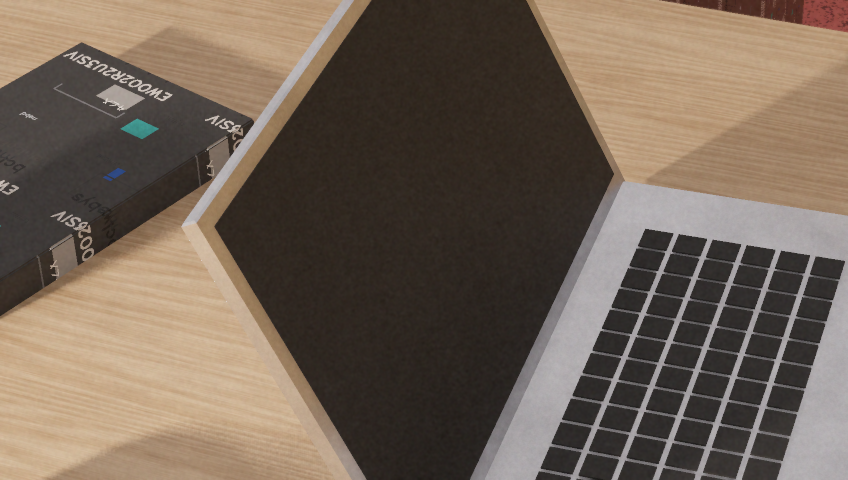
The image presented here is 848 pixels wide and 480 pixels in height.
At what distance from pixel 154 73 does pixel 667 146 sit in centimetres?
33.1

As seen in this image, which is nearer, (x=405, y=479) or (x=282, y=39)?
(x=405, y=479)

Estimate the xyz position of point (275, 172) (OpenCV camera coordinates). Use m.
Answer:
(-0.065, -0.030, 1.002)

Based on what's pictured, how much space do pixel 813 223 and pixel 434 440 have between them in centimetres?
30.4

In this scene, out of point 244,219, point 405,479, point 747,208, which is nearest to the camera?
point 244,219

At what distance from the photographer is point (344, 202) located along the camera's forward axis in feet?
3.427

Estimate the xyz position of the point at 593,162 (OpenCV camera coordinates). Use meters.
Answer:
(0.095, -0.043, 1.272)

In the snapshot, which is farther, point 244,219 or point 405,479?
point 405,479

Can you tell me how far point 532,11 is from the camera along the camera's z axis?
4.096 ft

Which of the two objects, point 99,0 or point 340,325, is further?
point 99,0

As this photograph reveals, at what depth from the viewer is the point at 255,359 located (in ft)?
3.940

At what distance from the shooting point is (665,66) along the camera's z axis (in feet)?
4.665

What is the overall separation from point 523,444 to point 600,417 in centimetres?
4.3

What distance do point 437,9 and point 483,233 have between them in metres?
0.117

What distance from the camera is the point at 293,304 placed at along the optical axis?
0.992 metres

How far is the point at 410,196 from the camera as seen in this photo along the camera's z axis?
1.096 m

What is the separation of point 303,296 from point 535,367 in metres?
0.203

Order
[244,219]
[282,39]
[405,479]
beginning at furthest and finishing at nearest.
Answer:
[282,39], [405,479], [244,219]

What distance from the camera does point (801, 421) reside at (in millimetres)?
1125

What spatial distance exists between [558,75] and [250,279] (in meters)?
0.342

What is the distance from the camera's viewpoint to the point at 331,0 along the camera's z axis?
1505 millimetres

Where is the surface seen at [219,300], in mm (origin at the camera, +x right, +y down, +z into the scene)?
(-112, 33, 1244)

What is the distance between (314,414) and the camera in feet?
3.246
